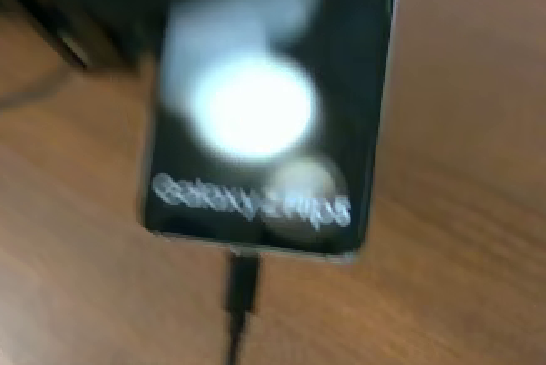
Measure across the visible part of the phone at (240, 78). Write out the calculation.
True size ~ 6.9 cm
Opposite edges: (160, 68), (381, 98)
Size in pixels = sqrt((381 - 160)**2 + (98 - 68)**2) = 223 px
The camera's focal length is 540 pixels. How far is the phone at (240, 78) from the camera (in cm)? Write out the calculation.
Depth = focal length * true size / size in pixels = 540 * 6.9 / 223 = 16.7 cm
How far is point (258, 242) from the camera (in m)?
0.166
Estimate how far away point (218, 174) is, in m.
0.169
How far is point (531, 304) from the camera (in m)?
0.331
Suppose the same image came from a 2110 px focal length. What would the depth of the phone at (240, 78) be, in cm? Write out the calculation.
Depth = focal length * true size / size in pixels = 2110 * 6.9 / 223 = 65.3 cm
